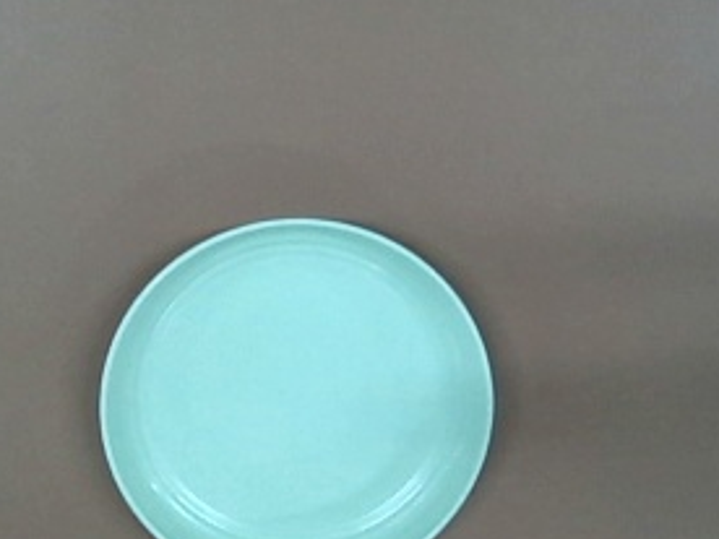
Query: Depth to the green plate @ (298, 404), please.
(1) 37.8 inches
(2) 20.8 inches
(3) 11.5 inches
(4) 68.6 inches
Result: 2
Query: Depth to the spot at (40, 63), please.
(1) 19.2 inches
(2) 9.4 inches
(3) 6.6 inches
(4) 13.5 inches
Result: 1
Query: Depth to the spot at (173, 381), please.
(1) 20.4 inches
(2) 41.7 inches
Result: 1
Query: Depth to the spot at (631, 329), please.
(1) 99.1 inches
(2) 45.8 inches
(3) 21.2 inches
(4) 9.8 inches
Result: 3
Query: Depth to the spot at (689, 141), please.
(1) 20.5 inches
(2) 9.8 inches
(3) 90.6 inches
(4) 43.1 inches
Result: 1
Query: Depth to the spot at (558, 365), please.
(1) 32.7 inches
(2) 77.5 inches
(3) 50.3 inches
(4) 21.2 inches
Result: 4
